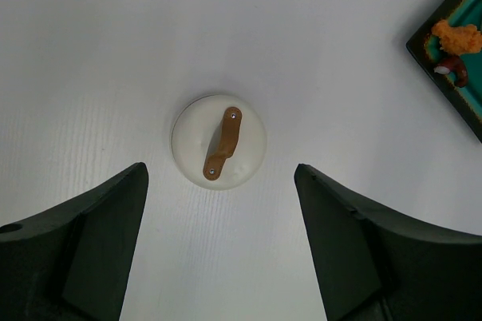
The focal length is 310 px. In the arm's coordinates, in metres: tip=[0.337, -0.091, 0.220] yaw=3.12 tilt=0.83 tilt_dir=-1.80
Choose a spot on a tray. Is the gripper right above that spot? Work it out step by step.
Tray: pixel (461, 9)
Where the gripper would land: (186, 140)
Offset right in the picture ≈ 0.352 m
Offset up in the picture ≈ 0.170 m
Picture right, in the arm's axes = (cos(yaw), sin(yaw)) = (cos(3.12), sin(3.12)) = (-1.000, 0.022)
Picture up, in the arm's axes = (-sin(yaw), cos(yaw)) = (-0.022, -1.000)
Move = offset right × picture right + offset up × picture up = 0.352 × (-1.000, 0.022) + 0.170 × (-0.022, -1.000) = (-0.356, -0.162) m
New position = tip + move = (0.337, -0.091) + (-0.356, -0.162) = (-0.019, -0.253) m
Distance to move = √((-0.356)² + (-0.162)²) = 0.391 m
Lined up (within 0.02 m)? 0.391 ≥ 0.02, so no
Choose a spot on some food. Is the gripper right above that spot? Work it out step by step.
Food: pixel (458, 41)
Where the gripper would land: (186, 140)
Offset right in the picture ≈ 0.324 m
Offset up in the picture ≈ 0.122 m
Picture right, in the arm's axes = (cos(yaw), sin(yaw)) = (cos(3.12), sin(3.12)) = (-1.000, 0.022)
Picture up, in the arm's axes = (-sin(yaw), cos(yaw)) = (-0.022, -1.000)
Move = offset right × picture right + offset up × picture up = 0.324 × (-1.000, 0.022) + 0.122 × (-0.022, -1.000) = (-0.327, -0.115) m
New position = tip + move = (0.337, -0.091) + (-0.327, -0.115) = (0.010, -0.206) m
Distance to move = √((-0.327)² + (-0.115)²) = 0.347 m
Lined up (within 0.02 m)? 0.347 ≥ 0.02, so no
